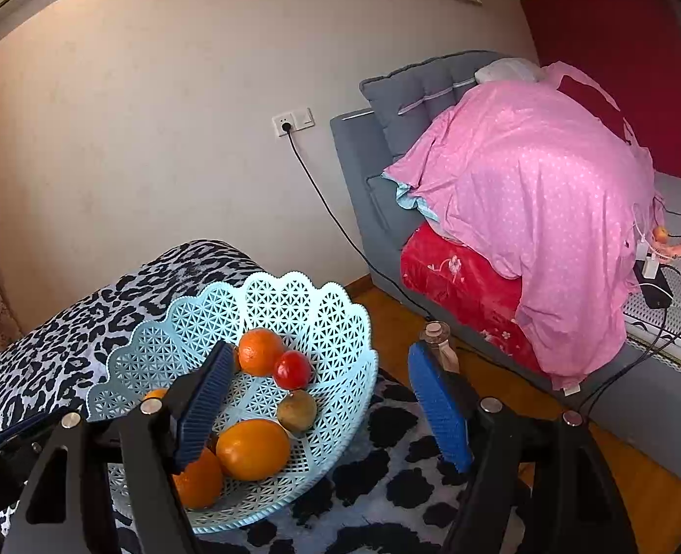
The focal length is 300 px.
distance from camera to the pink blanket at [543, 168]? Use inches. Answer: ~23.1 inches.
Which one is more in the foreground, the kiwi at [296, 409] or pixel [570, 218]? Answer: The kiwi at [296, 409].
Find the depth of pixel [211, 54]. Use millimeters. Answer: ~893 millimeters.
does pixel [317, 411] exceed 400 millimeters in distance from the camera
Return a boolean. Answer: False
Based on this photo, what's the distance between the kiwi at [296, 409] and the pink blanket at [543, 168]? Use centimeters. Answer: ~75.8 centimeters.
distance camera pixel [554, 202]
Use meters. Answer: ~0.581 meters.
